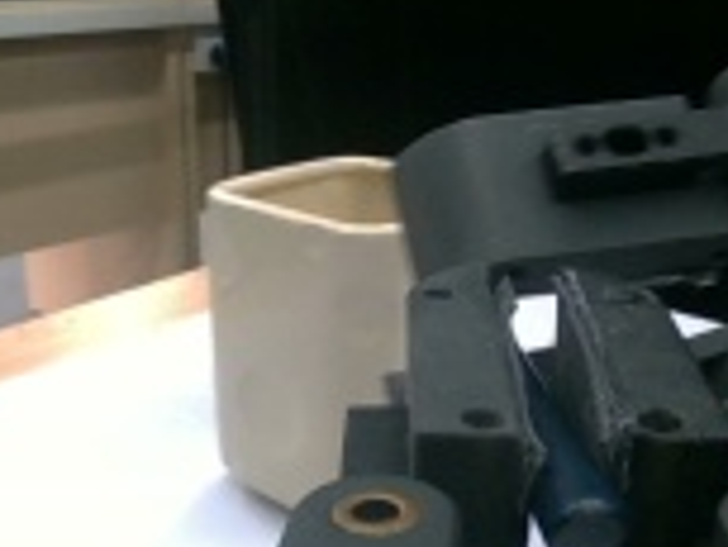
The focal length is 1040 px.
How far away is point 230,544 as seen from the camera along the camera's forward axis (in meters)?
0.336

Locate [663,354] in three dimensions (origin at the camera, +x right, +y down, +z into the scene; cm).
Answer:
(2.7, 0.7, 9.0)

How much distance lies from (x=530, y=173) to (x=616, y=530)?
0.061 m

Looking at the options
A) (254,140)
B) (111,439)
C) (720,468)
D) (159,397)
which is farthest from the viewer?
(254,140)

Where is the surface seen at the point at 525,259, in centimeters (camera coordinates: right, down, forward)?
(2.0, -0.2, 12.4)

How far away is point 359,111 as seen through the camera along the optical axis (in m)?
1.477

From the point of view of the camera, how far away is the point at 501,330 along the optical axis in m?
0.096

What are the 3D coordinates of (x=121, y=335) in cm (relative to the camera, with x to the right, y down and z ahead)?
(-12.3, 3.2, 53.4)

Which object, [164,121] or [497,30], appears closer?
[497,30]

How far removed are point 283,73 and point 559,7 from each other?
529mm

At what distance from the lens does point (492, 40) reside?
1.266 metres

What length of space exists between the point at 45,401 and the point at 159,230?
1551 millimetres

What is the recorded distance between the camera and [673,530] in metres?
0.079

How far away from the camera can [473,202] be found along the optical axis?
0.423ft

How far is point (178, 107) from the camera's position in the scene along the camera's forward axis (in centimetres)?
192.4

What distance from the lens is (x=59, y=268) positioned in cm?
205.8

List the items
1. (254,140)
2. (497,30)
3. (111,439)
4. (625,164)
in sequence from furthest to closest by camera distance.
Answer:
(254,140) → (497,30) → (111,439) → (625,164)

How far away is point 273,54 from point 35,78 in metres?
0.413

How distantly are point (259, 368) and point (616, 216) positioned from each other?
0.719ft

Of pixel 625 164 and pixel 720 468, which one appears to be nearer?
pixel 720 468

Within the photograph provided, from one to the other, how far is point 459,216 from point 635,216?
22mm

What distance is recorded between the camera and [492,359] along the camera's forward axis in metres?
0.090

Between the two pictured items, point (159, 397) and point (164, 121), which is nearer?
point (159, 397)
